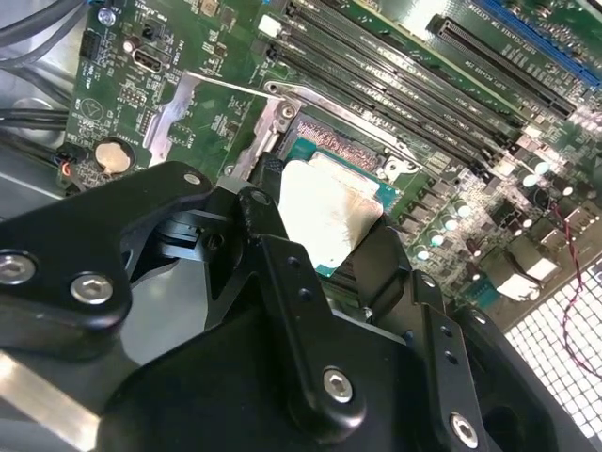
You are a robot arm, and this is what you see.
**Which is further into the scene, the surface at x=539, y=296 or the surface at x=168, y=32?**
surface at x=539, y=296

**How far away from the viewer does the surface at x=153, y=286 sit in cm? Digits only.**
22

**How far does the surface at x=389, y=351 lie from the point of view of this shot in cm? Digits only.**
9

